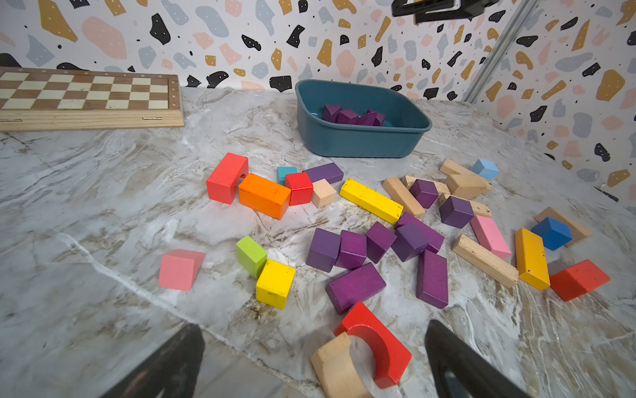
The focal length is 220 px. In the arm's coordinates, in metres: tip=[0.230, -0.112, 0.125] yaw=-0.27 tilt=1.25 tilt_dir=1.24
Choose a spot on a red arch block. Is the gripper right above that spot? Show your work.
Red arch block: at (361, 324)
Going straight down, the gripper lands at: (286, 381)
Gap right in the image ≈ 0.058 m
Gap up in the image ≈ 0.035 m
Image right, in the arm's axes = (cos(yaw), sin(yaw)) = (cos(-0.27), sin(-0.27)) = (0.964, -0.267)
Image up, in the arm's axes = (-sin(yaw), cos(yaw)) = (0.267, 0.964)
Move = gap right * image right + gap up * image up = 0.058 * (0.964, -0.267) + 0.035 * (0.267, 0.964) = (0.065, 0.018) m
Target = tip + move = (0.230, -0.112) + (0.065, 0.018) = (0.295, -0.094) m
Distance to move = sqrt(0.065^2 + 0.018^2) = 0.067 m
Lined up (within 0.02 m)? 0.067 >= 0.02, so no
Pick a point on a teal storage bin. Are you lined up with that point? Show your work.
Teal storage bin: at (332, 140)
Going straight down, the gripper lands at: (286, 381)
Gap right in the image ≈ 0.044 m
Gap up in the image ≈ 0.291 m
Image right, in the arm's axes = (cos(yaw), sin(yaw)) = (cos(-0.27), sin(-0.27)) = (0.964, -0.267)
Image up, in the arm's axes = (-sin(yaw), cos(yaw)) = (0.267, 0.964)
Move = gap right * image right + gap up * image up = 0.044 * (0.964, -0.267) + 0.291 * (0.267, 0.964) = (0.120, 0.269) m
Target = tip + move = (0.230, -0.112) + (0.120, 0.269) = (0.350, 0.157) m
Distance to move = sqrt(0.120^2 + 0.269^2) = 0.295 m
Lined up (within 0.02 m)? 0.295 >= 0.02, so no
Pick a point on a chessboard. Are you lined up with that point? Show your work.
Chessboard: at (56, 102)
Going straight down, the gripper lands at: (286, 381)
Gap right in the image ≈ -0.327 m
Gap up in the image ≈ 0.261 m
Image right, in the arm's axes = (cos(yaw), sin(yaw)) = (cos(-0.27), sin(-0.27)) = (0.964, -0.267)
Image up, in the arm's axes = (-sin(yaw), cos(yaw)) = (0.267, 0.964)
Move = gap right * image right + gap up * image up = -0.327 * (0.964, -0.267) + 0.261 * (0.267, 0.964) = (-0.246, 0.339) m
Target = tip + move = (0.230, -0.112) + (-0.246, 0.339) = (-0.016, 0.227) m
Distance to move = sqrt((-0.246)^2 + 0.339^2) = 0.419 m
Lined up (within 0.02 m)? 0.419 >= 0.02, so no
